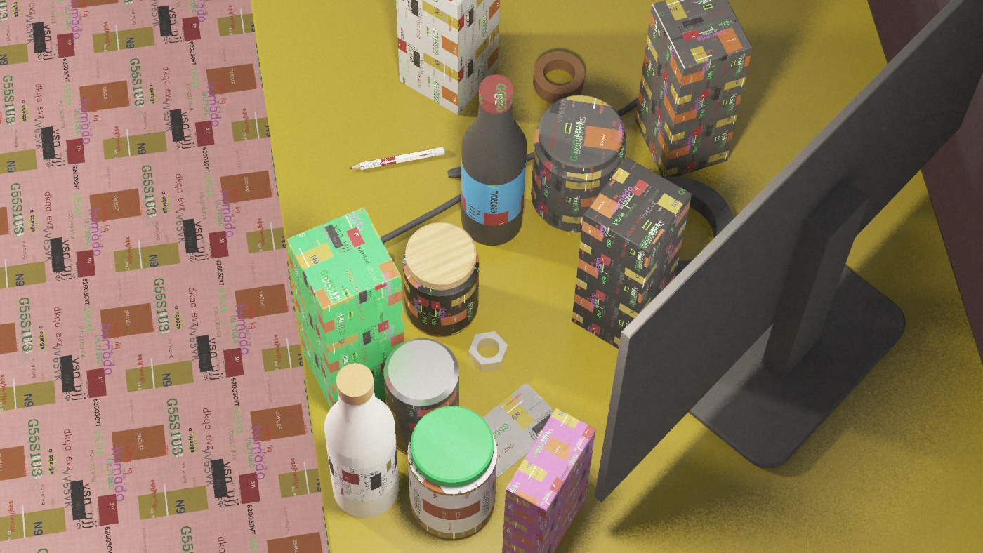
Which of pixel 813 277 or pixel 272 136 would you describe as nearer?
pixel 813 277

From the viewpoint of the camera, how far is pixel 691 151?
197.7 centimetres

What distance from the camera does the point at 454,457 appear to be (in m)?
1.724

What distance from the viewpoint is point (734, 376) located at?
1.900m

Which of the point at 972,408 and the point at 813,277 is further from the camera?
the point at 972,408

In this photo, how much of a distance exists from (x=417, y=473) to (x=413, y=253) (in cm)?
21.8

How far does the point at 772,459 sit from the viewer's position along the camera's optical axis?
1861mm

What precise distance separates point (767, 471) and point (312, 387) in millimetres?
429

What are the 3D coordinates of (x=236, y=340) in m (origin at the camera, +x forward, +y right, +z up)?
(2.951, -0.371, -0.093)

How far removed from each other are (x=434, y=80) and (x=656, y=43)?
0.798 ft

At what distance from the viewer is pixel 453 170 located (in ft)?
6.575

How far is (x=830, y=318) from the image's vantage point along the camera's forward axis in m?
1.930

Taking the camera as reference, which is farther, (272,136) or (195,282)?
(195,282)

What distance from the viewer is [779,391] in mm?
1893

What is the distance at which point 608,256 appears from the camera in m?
1.787

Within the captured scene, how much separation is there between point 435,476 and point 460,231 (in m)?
0.253

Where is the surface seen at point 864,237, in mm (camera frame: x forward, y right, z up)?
(1983, 364, 38)
